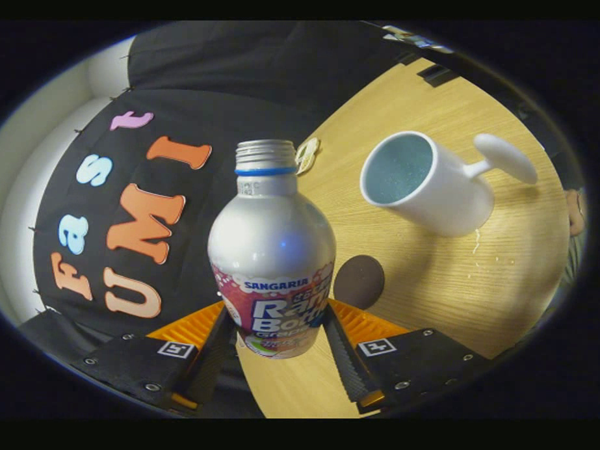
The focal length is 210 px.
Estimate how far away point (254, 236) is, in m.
0.082
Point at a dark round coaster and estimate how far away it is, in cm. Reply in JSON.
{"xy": [359, 281], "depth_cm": 18.5}
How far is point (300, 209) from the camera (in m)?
0.087
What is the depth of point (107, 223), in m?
0.631
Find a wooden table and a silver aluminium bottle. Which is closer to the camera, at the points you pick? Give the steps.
Wooden table: pixel (434, 298), depth: about 10.4 cm
Silver aluminium bottle: pixel (272, 246), depth: about 8.0 cm
Depths: 8.0 < 10.4
Closer: silver aluminium bottle
